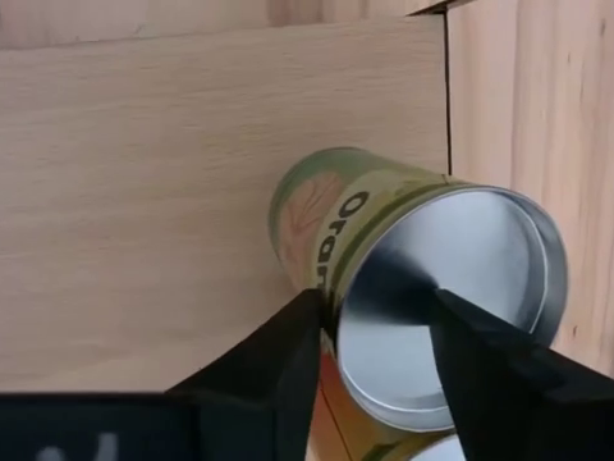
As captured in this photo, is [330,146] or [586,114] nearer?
[330,146]

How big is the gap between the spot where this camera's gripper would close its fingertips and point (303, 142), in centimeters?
9.1

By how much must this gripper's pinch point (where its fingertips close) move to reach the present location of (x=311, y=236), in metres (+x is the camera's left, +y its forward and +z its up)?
(0.018, 0.012, 0.018)

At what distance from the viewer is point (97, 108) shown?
0.517 feet

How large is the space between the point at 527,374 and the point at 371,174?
0.071m

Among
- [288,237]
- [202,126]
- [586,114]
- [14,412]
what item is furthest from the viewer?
[586,114]

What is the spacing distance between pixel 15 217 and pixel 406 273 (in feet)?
0.480

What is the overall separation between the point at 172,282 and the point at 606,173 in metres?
0.291

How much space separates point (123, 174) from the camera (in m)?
0.165

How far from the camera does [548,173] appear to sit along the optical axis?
10.33 inches

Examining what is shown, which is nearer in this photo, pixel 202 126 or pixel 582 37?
pixel 202 126

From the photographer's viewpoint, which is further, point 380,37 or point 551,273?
point 380,37

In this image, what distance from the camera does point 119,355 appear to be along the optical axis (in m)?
0.185

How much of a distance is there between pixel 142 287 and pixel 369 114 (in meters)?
0.121

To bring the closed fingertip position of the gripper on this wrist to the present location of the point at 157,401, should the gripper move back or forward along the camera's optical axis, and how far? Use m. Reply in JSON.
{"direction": "back", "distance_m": 0.072}

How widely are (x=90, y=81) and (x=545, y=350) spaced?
16.4cm

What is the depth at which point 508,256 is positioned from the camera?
10.4cm

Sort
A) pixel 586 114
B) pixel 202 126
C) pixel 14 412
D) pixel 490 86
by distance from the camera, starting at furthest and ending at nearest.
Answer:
pixel 586 114 → pixel 490 86 → pixel 202 126 → pixel 14 412

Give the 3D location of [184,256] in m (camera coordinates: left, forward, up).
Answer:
(0.051, 0.179, -0.011)

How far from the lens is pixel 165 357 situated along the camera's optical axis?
0.190 m

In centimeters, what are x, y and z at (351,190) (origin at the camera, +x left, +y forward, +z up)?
(-1.3, 11.7, 1.1)

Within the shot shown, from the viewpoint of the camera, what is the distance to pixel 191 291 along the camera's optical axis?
0.184 meters

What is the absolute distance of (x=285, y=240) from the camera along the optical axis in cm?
14.7

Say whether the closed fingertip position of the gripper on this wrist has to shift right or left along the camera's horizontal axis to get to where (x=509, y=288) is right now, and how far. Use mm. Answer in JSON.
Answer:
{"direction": "right", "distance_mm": 35}

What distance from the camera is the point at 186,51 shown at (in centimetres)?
15.8

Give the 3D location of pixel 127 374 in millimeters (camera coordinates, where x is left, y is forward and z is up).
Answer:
(79, 188, -63)

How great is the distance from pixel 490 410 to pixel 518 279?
0.047 metres
